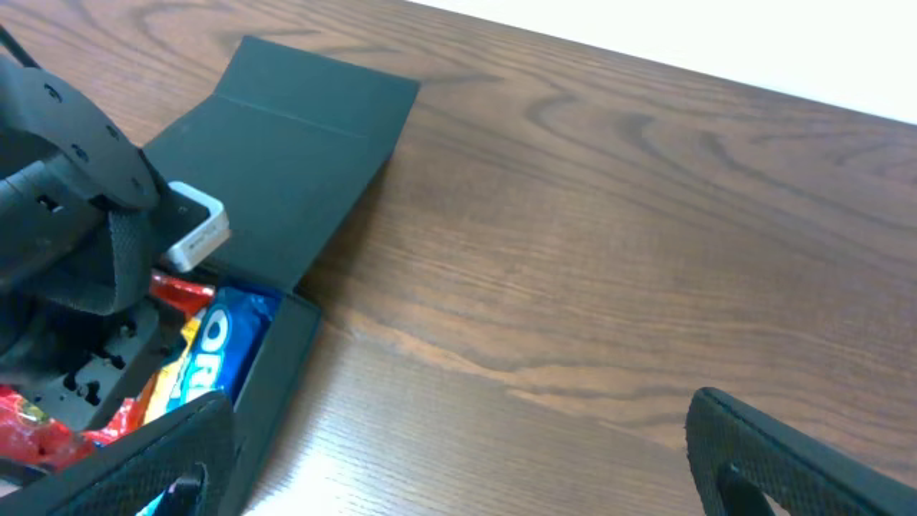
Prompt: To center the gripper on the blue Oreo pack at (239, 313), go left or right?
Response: left

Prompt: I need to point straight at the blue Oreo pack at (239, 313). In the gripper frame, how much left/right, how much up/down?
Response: left by 15 cm; down by 10 cm

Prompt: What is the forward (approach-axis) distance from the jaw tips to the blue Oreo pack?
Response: about 21 cm

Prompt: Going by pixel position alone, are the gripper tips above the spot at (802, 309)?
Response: no

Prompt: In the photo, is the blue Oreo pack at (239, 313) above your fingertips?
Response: yes

